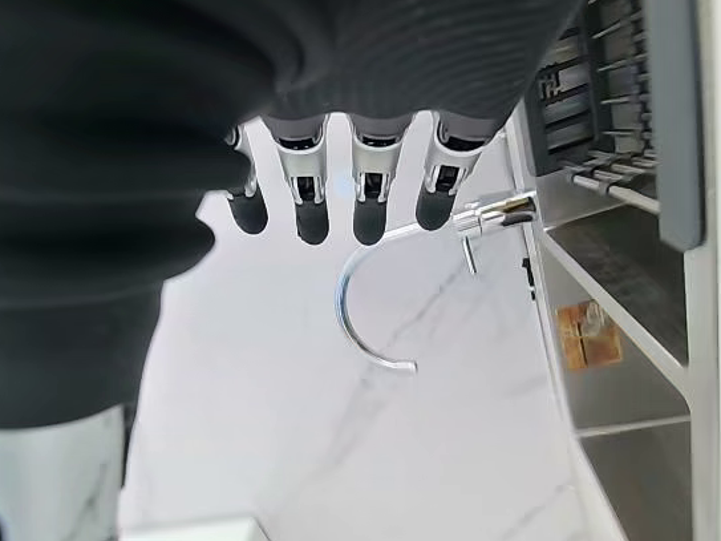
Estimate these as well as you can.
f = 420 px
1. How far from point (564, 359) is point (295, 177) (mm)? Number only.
658
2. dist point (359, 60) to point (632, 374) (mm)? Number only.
768
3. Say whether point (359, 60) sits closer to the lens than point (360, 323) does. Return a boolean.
true
